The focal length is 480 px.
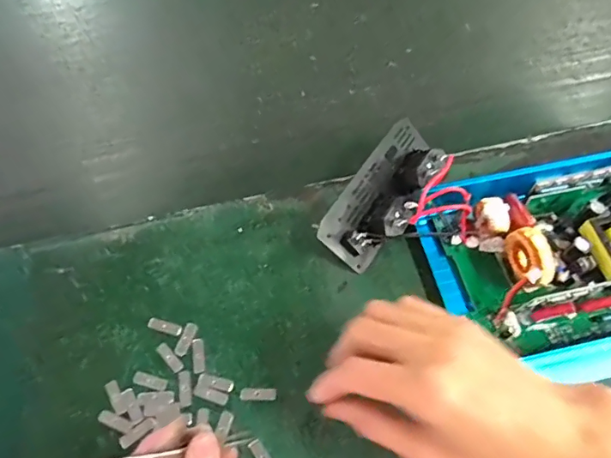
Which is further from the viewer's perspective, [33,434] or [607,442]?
[33,434]

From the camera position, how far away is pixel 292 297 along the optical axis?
381 millimetres

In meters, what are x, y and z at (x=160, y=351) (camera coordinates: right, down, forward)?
(-0.111, 0.093, 0.365)

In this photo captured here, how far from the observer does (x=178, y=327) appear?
373 millimetres

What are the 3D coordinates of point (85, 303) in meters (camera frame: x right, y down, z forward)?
(-0.177, 0.060, 0.384)

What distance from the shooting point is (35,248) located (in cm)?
41.5

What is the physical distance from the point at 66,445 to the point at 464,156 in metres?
0.408

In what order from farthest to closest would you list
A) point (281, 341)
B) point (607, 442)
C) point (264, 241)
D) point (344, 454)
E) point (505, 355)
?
1. point (264, 241)
2. point (281, 341)
3. point (344, 454)
4. point (505, 355)
5. point (607, 442)

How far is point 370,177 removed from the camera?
1.330ft

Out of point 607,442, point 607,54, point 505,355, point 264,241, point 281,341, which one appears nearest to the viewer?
point 607,442

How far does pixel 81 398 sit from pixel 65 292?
0.292 ft

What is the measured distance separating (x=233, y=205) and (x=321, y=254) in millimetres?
94

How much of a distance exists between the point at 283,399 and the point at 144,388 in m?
0.103

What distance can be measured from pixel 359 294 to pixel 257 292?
0.267 feet

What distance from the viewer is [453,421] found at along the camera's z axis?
236 mm

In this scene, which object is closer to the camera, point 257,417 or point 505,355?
point 505,355

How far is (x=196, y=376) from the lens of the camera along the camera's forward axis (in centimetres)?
35.6

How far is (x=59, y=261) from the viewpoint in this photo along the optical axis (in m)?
0.402

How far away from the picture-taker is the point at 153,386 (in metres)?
0.352

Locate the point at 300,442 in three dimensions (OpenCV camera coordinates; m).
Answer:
(-0.003, 0.149, 0.333)

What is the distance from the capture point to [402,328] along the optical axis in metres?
0.267

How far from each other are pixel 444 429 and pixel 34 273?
13.49 inches

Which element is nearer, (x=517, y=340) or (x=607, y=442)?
(x=607, y=442)
